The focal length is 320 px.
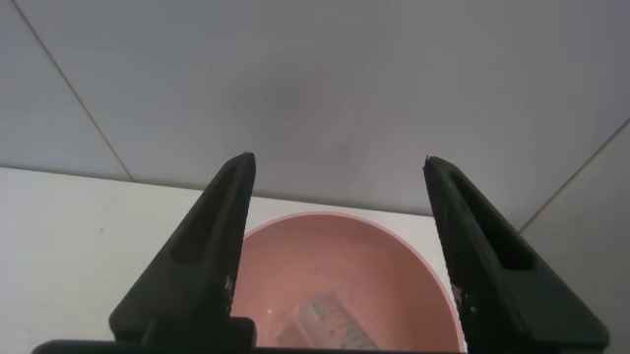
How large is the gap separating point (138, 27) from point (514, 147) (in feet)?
0.896

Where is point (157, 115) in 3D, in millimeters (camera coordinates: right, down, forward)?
(-127, -53, 260)

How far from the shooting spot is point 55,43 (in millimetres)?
220

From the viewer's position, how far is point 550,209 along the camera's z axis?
28.1 cm

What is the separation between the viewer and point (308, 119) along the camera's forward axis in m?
0.242

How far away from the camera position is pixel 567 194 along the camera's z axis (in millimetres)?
264

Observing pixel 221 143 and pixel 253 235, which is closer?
pixel 253 235

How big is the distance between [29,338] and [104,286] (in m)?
0.056

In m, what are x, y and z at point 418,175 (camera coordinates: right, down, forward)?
(0.090, -0.004, 0.272)

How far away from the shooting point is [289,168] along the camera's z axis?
28.8 centimetres

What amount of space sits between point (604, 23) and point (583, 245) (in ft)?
0.608

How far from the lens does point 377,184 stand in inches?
11.35

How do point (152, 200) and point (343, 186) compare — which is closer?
point (343, 186)

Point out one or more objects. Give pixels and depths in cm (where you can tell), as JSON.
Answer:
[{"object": "pink bowl", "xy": [344, 257], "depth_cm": 23.9}, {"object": "clear test tube", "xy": [335, 324]}]

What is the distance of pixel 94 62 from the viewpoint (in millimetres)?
228

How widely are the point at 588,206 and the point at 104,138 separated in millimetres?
423

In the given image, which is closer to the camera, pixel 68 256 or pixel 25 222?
pixel 68 256

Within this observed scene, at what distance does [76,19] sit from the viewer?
0.204 m
